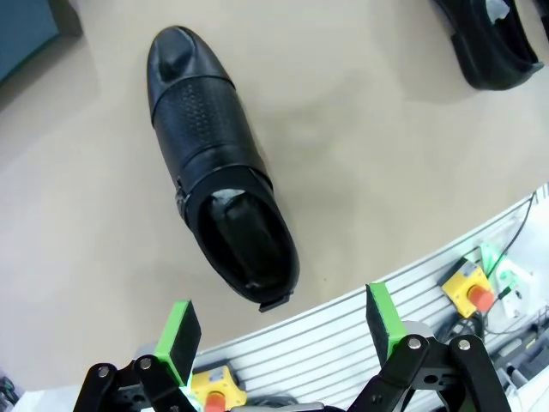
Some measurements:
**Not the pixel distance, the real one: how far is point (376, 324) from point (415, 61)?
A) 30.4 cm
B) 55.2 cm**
A

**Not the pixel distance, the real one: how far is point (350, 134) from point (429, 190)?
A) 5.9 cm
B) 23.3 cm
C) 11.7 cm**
C

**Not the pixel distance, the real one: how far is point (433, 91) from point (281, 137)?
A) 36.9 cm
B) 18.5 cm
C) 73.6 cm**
B

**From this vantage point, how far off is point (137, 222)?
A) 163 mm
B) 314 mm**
B

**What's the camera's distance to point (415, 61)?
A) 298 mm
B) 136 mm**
A

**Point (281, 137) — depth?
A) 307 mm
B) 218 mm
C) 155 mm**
A

